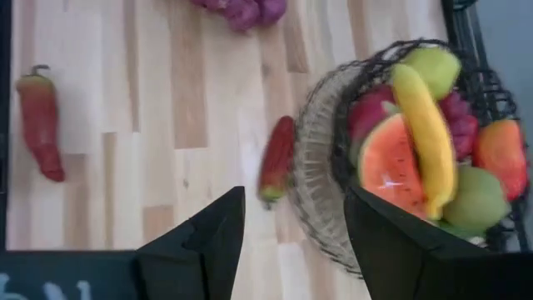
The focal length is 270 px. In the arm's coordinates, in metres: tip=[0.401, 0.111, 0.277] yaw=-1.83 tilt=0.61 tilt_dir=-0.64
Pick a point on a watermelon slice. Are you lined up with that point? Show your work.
Watermelon slice: at (387, 171)
Where the gripper would land if lowered vertically: (224, 203)
Offset right in the picture ≈ 0.182 m
Offset up in the picture ≈ 0.039 m
Picture right, in the arm's axes = (cos(yaw), sin(yaw)) = (cos(-1.83), sin(-1.83)) = (-0.256, -0.967)
Picture up, in the arm's axes = (-sin(yaw), cos(yaw)) = (0.967, -0.256)
Move = offset right × picture right + offset up × picture up = 0.182 × (-0.256, -0.967) + 0.039 × (0.967, -0.256) = (-0.009, -0.186) m
New position = tip + move = (0.401, 0.111) + (-0.009, -0.186) = (0.392, -0.075) m
Length of the move = √((-0.009)² + (-0.186)²) = 0.186 m
Lined up (within 0.02 m)? 0.186 ≥ 0.02, so no
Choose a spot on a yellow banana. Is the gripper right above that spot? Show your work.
Yellow banana: at (431, 137)
Where the gripper would land if lowered vertically: (224, 203)
Offset right in the picture ≈ 0.226 m
Offset up in the picture ≈ 0.077 m
Picture right, in the arm's axes = (cos(yaw), sin(yaw)) = (cos(-1.83), sin(-1.83)) = (-0.256, -0.967)
Picture up, in the arm's axes = (-sin(yaw), cos(yaw)) = (0.967, -0.256)
Move = offset right × picture right + offset up × picture up = 0.226 × (-0.256, -0.967) + 0.077 × (0.967, -0.256) = (0.017, -0.238) m
New position = tip + move = (0.401, 0.111) + (0.017, -0.238) = (0.418, -0.127) m
Length of the move = √(0.017² + (-0.238)²) = 0.239 m
Lined up (within 0.02 m)? 0.239 ≥ 0.02, so no
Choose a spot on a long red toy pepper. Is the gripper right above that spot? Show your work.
Long red toy pepper: at (36, 88)
Where the gripper would land if lowered vertically: (224, 203)
Offset right in the picture ≈ -0.231 m
Offset up in the picture ≈ 0.130 m
Picture right, in the arm's axes = (cos(yaw), sin(yaw)) = (cos(-1.83), sin(-1.83)) = (-0.256, -0.967)
Picture up, in the arm's axes = (-sin(yaw), cos(yaw)) = (0.967, -0.256)
Move = offset right × picture right + offset up × picture up = -0.231 × (-0.256, -0.967) + 0.130 × (0.967, -0.256) = (0.185, 0.190) m
New position = tip + move = (0.401, 0.111) + (0.185, 0.190) = (0.586, 0.301) m
Length of the move = √(0.185² + 0.190²) = 0.265 m
Lined up (within 0.02 m)? 0.265 ≥ 0.02, so no
